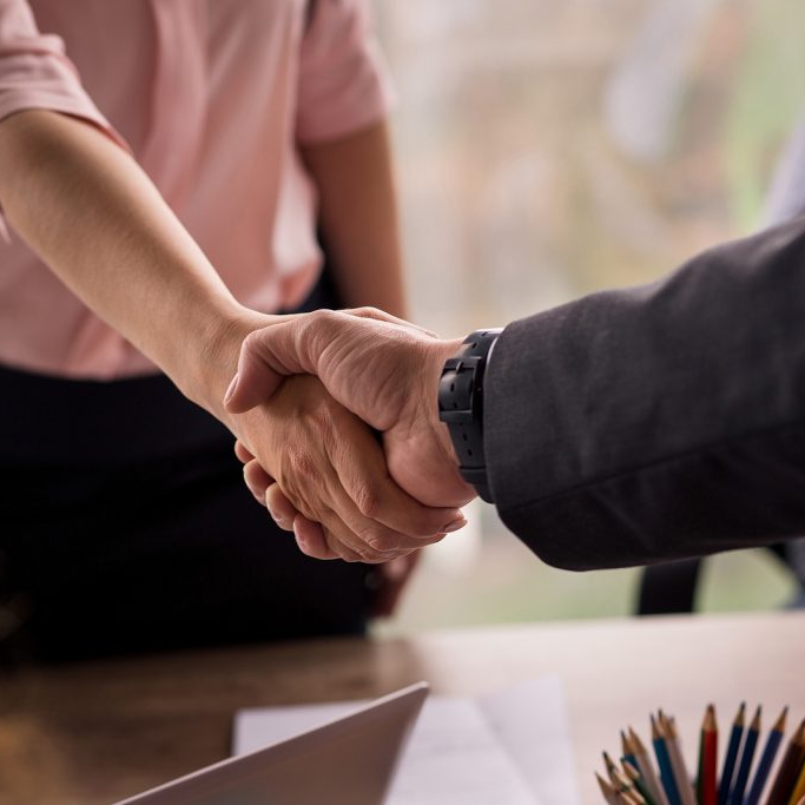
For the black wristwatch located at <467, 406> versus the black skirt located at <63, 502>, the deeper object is the black skirt.
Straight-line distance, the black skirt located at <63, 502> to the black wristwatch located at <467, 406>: 40.8cm.
